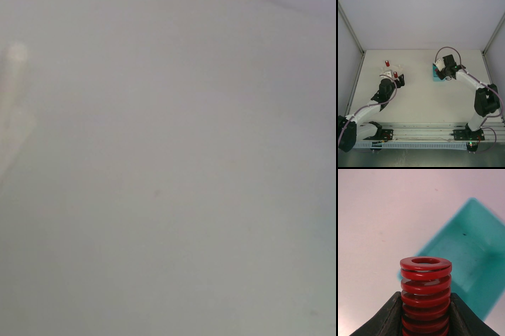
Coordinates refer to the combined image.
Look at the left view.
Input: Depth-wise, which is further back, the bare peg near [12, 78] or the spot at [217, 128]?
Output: spot at [217, 128]
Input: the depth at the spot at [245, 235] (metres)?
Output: 0.357
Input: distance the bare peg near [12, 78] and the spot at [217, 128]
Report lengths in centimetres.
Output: 17.5
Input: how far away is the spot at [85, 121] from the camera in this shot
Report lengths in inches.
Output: 14.1
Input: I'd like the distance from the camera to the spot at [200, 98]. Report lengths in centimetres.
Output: 42.0
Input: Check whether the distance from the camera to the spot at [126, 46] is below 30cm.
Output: No
